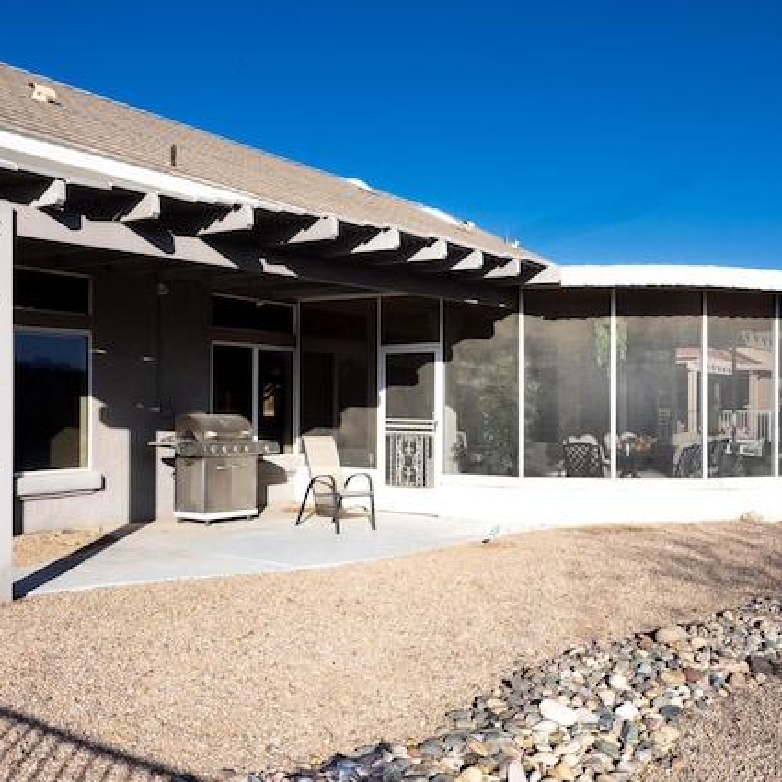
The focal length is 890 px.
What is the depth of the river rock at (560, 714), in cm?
471.5
